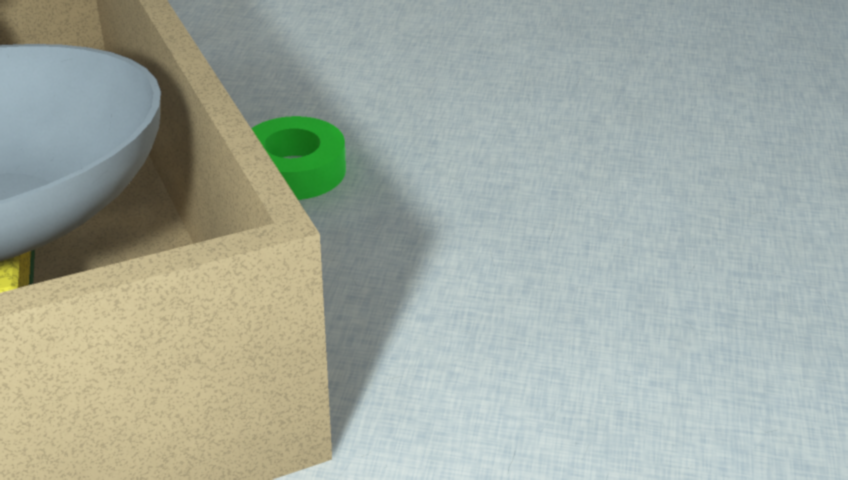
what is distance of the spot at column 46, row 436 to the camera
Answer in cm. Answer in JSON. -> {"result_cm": 41.2}
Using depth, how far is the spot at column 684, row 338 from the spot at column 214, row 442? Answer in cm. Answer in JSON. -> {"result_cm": 23.3}
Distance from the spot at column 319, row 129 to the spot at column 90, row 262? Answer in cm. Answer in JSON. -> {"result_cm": 15.5}
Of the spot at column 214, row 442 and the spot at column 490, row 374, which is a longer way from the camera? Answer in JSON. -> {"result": "spot at column 490, row 374"}
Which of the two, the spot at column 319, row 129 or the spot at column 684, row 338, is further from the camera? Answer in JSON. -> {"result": "spot at column 319, row 129"}
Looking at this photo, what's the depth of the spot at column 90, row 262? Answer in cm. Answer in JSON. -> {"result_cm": 58.8}
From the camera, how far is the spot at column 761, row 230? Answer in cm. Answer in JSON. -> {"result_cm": 62.1}
